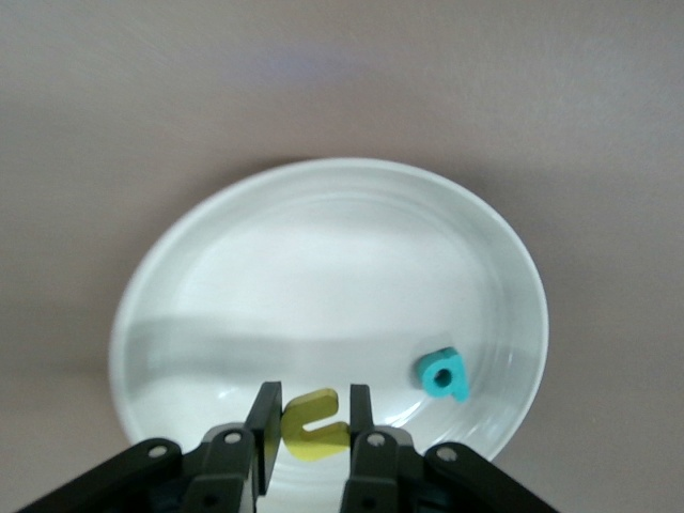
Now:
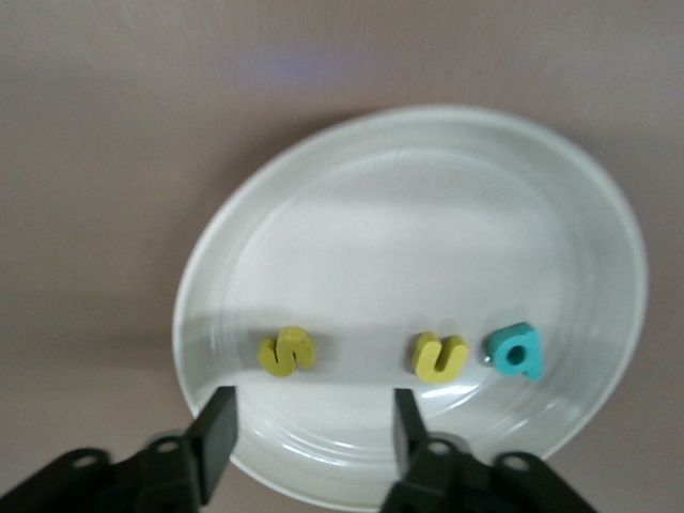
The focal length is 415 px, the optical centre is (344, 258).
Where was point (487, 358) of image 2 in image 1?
[417, 381]
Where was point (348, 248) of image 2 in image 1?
[287, 273]
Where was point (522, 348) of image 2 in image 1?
[447, 371]
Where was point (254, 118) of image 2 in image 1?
[205, 156]
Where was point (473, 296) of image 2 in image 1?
[402, 321]
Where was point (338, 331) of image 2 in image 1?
[278, 350]
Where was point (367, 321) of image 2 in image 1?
[305, 341]
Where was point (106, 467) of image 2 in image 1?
on the gripper
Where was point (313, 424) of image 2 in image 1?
hidden
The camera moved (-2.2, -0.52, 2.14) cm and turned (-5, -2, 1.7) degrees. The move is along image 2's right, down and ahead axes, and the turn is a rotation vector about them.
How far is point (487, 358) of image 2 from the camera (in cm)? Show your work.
Same point in image 1: (417, 381)
Lens distortion: small
Without the rotation = (417, 381) rotated by (5, 2, -1.7) degrees = (433, 341)
Parallax in x = 433 - 487 = -54 px
Pixels from centre = 433 - 344 = 89 px
Depth = (focal length * move right - pixels from centre * move ahead) / parallax = (415 * (-2.2) - 89 * 2.14) / (-54) = (-913 - 190.46) / (-54) = -1103.46 / (-54) = 20.4 cm
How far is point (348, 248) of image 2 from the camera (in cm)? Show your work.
Same point in image 1: (287, 273)
Lens distortion: small
Without the rotation = (287, 273) rotated by (5, 2, -1.7) degrees = (302, 238)
Parallax in x = 302 - 348 = -46 px
Pixels from centre = 302 - 344 = -42 px
Depth = (focal length * move right - pixels from centre * move ahead) / parallax = (415 * (-2.2) - (-42) * 2.14) / (-46) = (-913 - (-89.88)) / (-46) = -823.12 / (-46) = 17.9 cm
